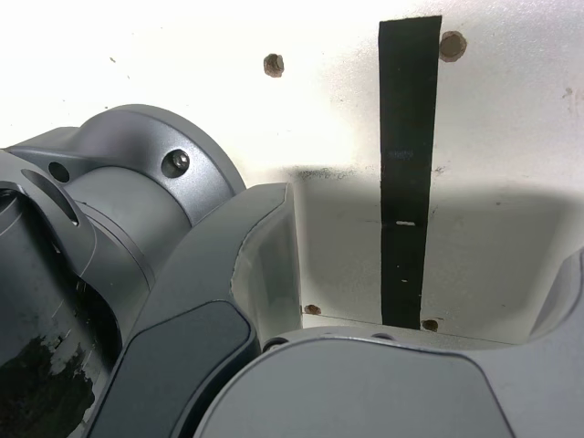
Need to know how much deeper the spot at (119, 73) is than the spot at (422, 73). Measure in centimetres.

3.7 cm.

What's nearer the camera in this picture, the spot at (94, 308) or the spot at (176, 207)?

The spot at (94, 308).

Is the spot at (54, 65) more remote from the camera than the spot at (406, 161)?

Yes.

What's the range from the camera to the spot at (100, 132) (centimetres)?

16.2 cm.

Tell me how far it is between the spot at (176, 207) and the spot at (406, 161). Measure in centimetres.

10.2 cm.

